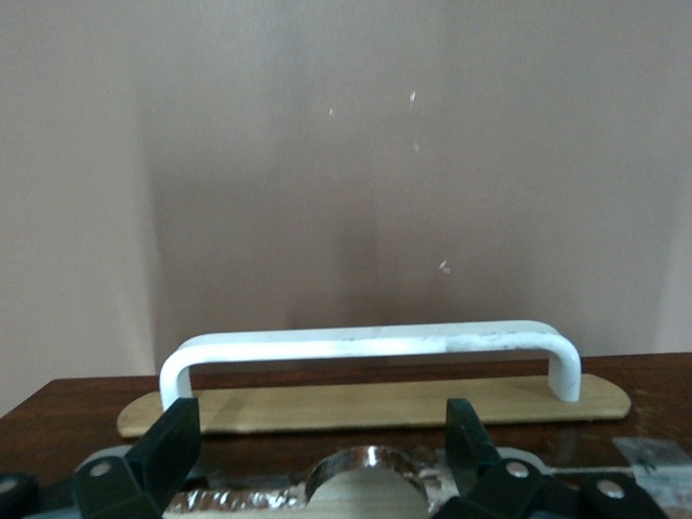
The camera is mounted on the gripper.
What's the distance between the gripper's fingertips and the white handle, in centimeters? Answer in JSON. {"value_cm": 7.8}
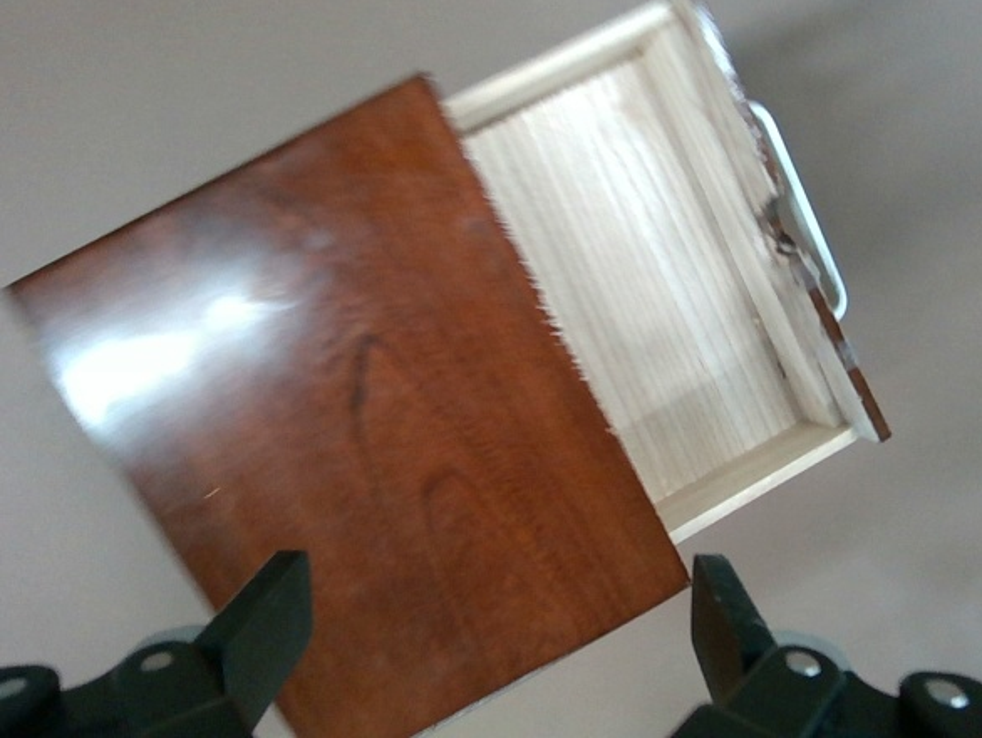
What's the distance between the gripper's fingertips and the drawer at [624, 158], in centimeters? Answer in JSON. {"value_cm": 38.1}
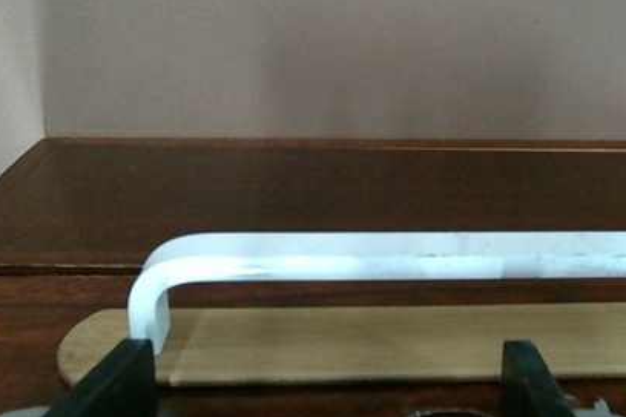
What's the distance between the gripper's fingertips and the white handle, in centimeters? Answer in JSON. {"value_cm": 4.8}
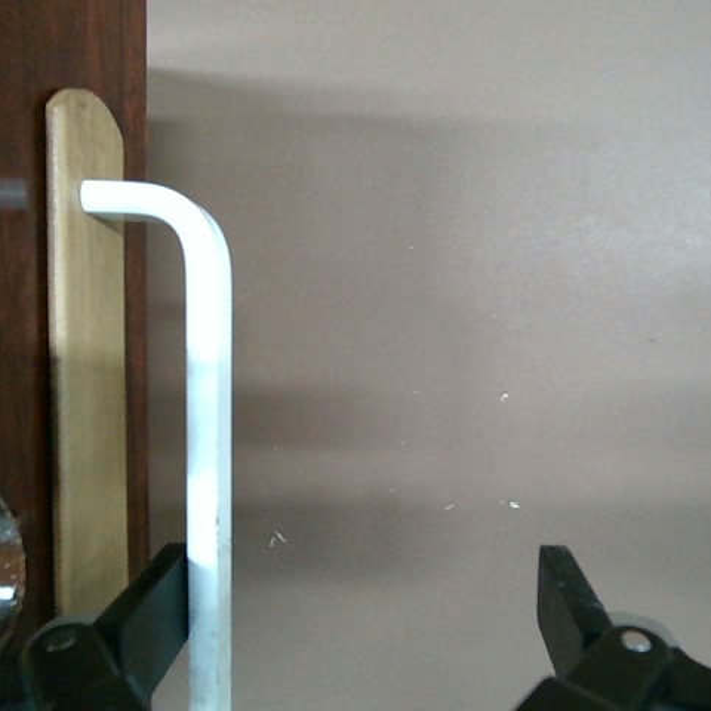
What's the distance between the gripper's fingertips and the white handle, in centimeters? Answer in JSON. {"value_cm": 12.1}
